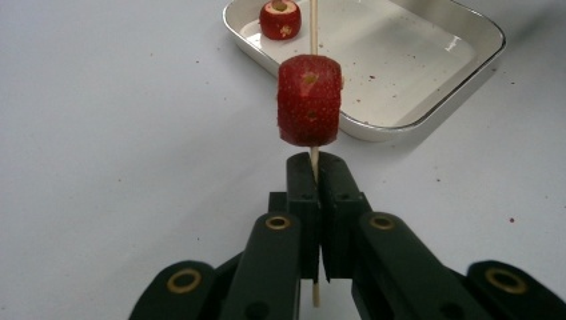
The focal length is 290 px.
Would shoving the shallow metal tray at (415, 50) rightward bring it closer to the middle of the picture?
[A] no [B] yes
A
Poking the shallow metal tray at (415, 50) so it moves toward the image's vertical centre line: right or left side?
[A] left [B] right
B
